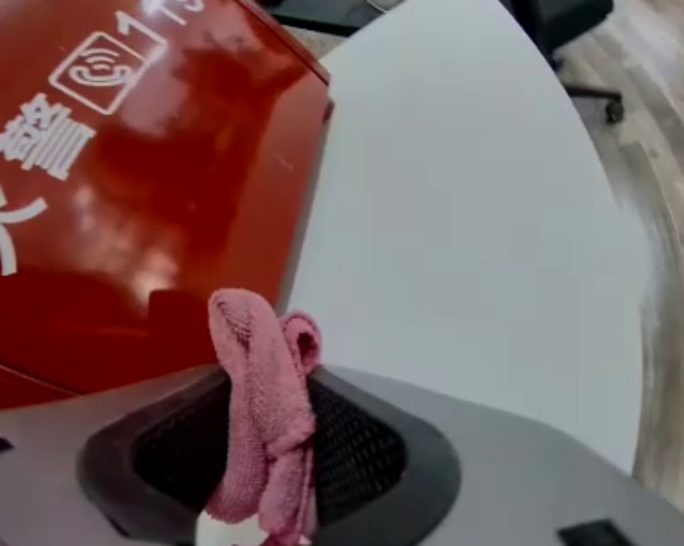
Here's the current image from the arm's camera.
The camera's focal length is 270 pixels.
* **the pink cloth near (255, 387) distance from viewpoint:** 9.5 centimeters
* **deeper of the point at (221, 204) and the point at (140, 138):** The point at (221, 204)
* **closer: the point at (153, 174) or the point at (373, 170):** The point at (153, 174)
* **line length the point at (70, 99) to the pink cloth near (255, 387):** 15.1 centimeters
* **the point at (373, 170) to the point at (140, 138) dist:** 15.2 centimeters
